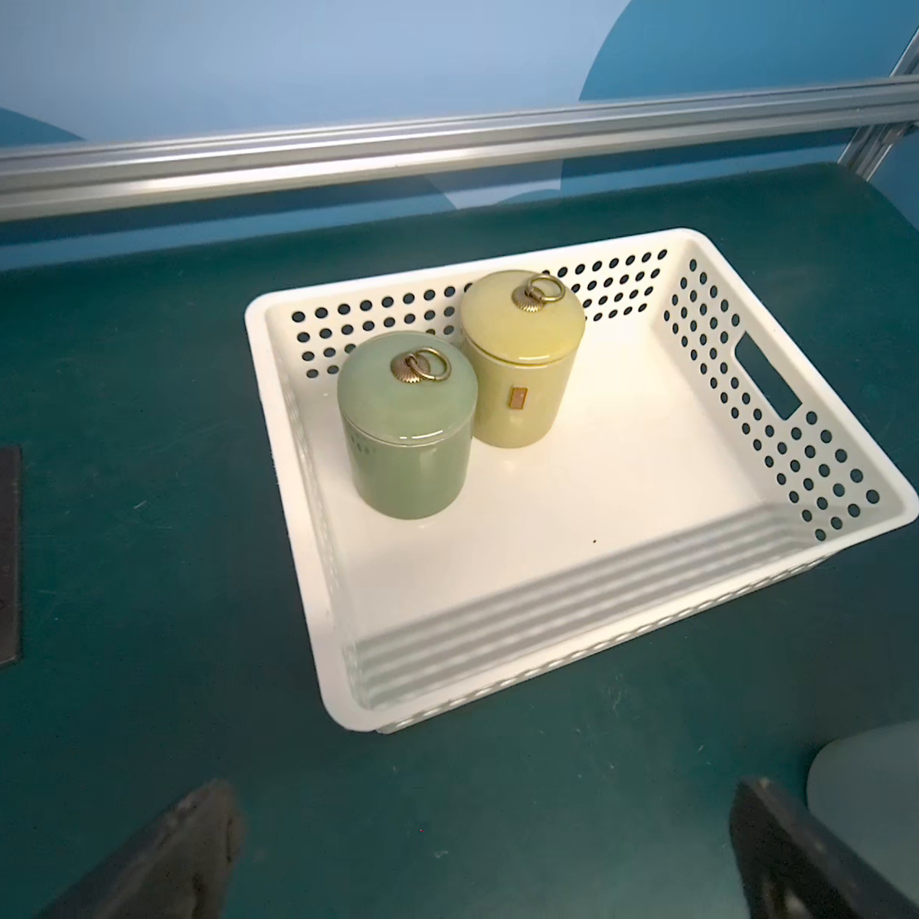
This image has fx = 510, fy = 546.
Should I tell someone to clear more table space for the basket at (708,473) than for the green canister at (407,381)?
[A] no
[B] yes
[B] yes
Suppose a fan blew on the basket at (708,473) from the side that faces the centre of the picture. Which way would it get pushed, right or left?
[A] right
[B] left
[A] right
